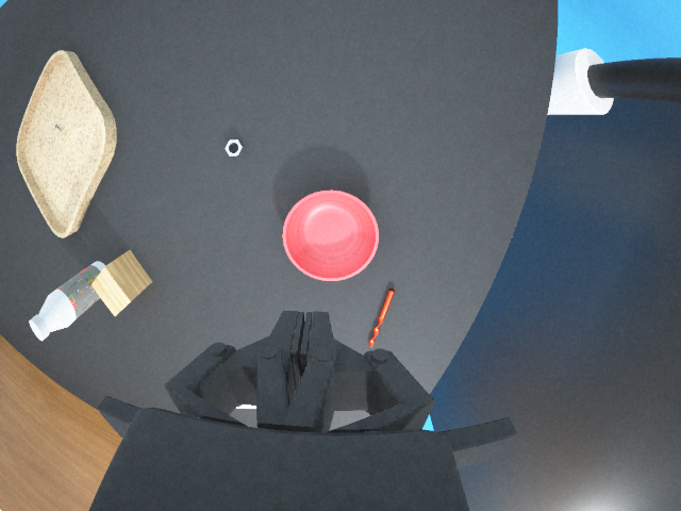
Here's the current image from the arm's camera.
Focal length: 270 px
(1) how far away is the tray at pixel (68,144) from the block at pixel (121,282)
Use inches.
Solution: ~8.9 in
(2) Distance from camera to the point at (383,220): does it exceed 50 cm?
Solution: No
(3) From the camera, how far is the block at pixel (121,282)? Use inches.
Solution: ~9.9 in
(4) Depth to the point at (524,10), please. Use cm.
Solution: ~16.9 cm
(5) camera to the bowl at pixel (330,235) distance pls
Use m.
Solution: ~0.277 m
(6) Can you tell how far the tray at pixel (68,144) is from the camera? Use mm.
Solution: ~218 mm
